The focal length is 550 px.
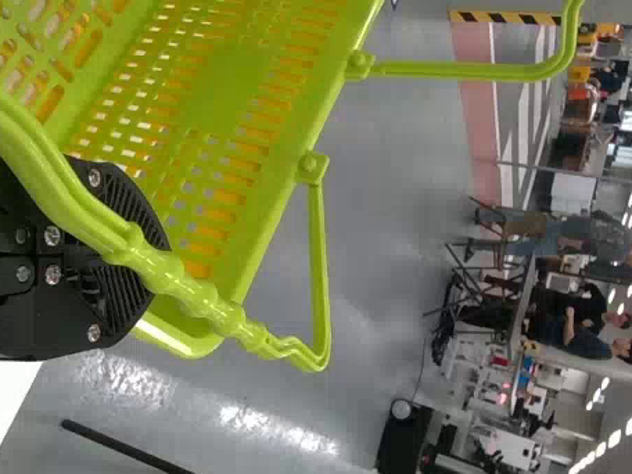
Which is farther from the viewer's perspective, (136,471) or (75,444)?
(136,471)

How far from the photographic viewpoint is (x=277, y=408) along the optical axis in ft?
8.000

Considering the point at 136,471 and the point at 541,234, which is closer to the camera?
the point at 136,471

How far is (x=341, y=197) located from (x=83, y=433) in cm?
162.0

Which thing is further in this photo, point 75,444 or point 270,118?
point 75,444

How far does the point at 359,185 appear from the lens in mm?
2816

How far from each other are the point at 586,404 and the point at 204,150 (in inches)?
369.09

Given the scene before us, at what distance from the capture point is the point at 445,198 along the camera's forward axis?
445.0 cm

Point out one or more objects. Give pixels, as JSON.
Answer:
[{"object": "handle bar", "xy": [104, 232]}]

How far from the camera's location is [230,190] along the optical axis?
340mm

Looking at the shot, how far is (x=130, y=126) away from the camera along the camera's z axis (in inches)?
15.13

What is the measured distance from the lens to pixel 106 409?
59.22 inches

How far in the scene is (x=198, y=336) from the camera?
0.316 meters

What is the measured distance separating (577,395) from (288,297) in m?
7.662

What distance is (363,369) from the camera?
11.172 feet

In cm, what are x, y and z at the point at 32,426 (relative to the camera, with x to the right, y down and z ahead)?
(-67.7, 45.4, 130.3)

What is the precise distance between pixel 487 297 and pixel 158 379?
14.278ft

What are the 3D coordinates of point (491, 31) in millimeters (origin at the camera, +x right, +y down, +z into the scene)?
(1407, -1654, 4370)
